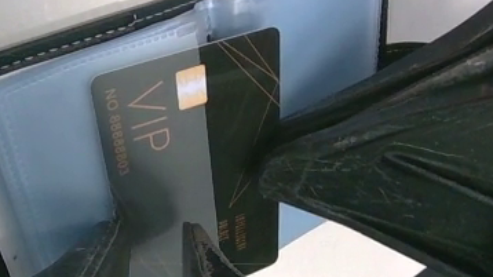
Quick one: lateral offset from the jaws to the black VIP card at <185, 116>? Approximately 0.9 cm right.
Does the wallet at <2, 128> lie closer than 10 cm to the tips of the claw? yes
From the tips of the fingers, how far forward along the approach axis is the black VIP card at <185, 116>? The black VIP card at <185, 116>: 2.2 cm.
